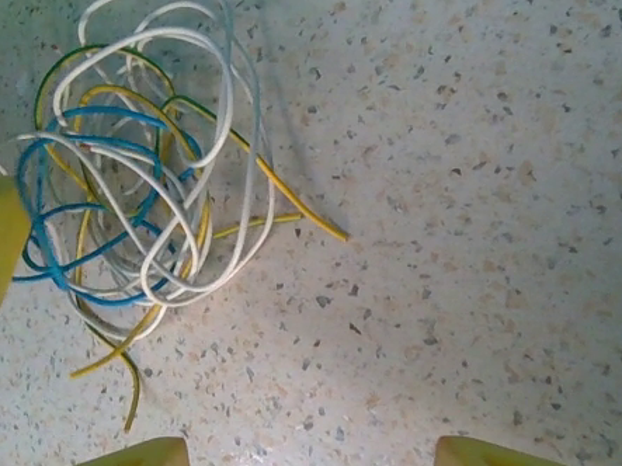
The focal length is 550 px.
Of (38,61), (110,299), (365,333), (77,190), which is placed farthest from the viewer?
(38,61)

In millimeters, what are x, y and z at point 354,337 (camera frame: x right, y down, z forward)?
(12, 28, 146)

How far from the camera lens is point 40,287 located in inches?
8.43

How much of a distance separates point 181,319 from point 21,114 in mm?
124

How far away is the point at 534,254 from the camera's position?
0.127 meters

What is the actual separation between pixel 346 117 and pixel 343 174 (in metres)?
0.016

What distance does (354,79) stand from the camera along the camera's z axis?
15.4 centimetres

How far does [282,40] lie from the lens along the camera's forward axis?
6.60 inches

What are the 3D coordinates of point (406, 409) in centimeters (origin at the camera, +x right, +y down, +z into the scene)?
(2.4, 4.5, 13.7)

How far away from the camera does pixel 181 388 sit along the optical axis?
0.570ft

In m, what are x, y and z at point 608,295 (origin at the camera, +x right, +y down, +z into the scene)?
(0.064, 0.014, 0.118)

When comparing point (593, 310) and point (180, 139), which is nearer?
point (593, 310)

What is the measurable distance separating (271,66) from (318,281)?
0.220 feet

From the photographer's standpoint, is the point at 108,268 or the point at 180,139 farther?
the point at 108,268

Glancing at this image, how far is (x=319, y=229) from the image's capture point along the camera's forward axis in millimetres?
155

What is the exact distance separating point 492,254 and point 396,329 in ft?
0.099

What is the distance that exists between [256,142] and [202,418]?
8.7 centimetres

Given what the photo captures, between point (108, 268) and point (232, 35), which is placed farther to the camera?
point (108, 268)

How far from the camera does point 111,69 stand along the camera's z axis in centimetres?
20.4

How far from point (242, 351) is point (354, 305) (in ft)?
0.130

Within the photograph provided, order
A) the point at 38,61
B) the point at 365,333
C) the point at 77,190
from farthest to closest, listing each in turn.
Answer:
1. the point at 38,61
2. the point at 77,190
3. the point at 365,333

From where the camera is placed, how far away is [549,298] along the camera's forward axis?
0.406ft

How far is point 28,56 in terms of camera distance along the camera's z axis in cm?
23.2
